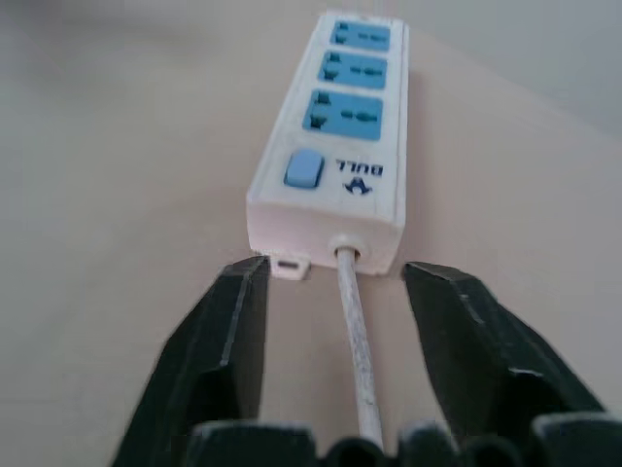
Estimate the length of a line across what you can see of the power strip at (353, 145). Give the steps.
Physical span ≈ 6.4 cm
Edges: (267, 144), (405, 147)
Span in the image = √((405 - 267)² + (147 - 144)²) = 138 px
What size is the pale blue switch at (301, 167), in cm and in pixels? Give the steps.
Physical span ≈ 1.4 cm
Edges: (287, 164), (321, 173)
Span in the image = √((321 - 287)² + (173 - 164)²) = 35 px
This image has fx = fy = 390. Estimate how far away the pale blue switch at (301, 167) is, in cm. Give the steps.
Depth = focal length × physical span / span in the image = 390 × 1.4 / 35 = 15.6 cm
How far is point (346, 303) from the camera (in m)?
0.146
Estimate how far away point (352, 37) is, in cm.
23.6
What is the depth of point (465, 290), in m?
0.076
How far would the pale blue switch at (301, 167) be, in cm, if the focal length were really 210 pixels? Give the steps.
Depth = focal length × physical span / span in the image = 210 × 1.4 / 35 = 8.4 cm
